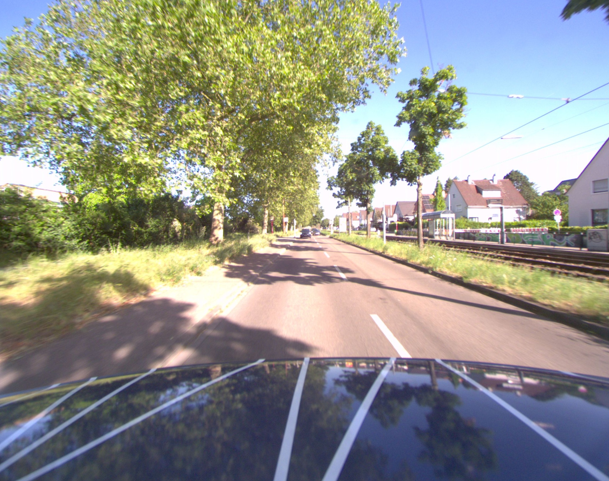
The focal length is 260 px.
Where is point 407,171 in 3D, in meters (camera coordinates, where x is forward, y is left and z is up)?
(11.49, -4.72, 3.19)

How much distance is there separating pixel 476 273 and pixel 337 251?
10.7m

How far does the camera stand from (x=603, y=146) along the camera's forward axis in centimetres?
2537

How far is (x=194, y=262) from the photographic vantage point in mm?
9112

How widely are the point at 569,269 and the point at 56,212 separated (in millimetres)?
21458

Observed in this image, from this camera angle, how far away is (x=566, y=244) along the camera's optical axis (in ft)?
46.1

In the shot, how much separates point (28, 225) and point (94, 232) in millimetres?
3578

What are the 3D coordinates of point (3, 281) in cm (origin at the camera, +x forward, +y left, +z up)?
(604, 696, -94)

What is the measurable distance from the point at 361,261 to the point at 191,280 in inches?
308

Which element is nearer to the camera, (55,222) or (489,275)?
(489,275)

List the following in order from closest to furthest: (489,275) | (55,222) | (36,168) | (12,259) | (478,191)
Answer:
(489,275), (12,259), (36,168), (55,222), (478,191)

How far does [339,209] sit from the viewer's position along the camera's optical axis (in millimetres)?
32991

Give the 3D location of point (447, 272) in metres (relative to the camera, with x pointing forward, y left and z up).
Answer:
(8.21, -4.62, -1.02)

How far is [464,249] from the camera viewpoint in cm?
1916

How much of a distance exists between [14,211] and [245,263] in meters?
8.86

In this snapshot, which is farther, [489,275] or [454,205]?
[454,205]

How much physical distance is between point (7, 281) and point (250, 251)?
31.6 ft

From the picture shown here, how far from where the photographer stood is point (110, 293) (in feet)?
17.0

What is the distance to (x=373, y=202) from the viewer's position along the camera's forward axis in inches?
853

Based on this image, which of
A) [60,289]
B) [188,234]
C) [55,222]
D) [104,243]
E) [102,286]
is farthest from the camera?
[188,234]

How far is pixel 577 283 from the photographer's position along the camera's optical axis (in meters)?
7.02

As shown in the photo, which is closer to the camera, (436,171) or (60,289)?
(60,289)

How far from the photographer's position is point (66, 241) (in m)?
11.4
